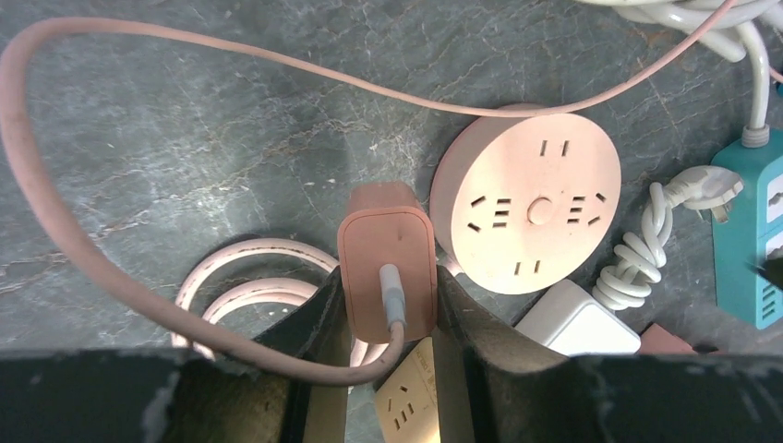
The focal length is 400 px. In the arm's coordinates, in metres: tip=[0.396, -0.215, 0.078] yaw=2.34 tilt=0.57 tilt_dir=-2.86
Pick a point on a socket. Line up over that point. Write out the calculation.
Socket: at (525, 193)
Spot straight below the gripper: (392, 272)
Offset right in the image ≈ 0.080 m
Offset up in the image ≈ 0.012 m
Image right, in the arm's axes = (cos(yaw), sin(yaw)) = (cos(2.34), sin(2.34)) = (-0.696, 0.718)
Image up, in the arm's axes = (-sin(yaw), cos(yaw)) = (-0.718, -0.696)
Move = offset right × image right + offset up × image up = 0.080 × (-0.696, 0.718) + 0.012 × (-0.718, -0.696) = (-0.064, 0.049) m
Goal = tip + move = (0.396, -0.215) + (-0.064, 0.049) = (0.332, -0.166) m
Distance to move = √((-0.064)² + 0.049²) = 0.081 m
Lined up before the move (within 0.02 m)? 0.081 ≥ 0.02, so no
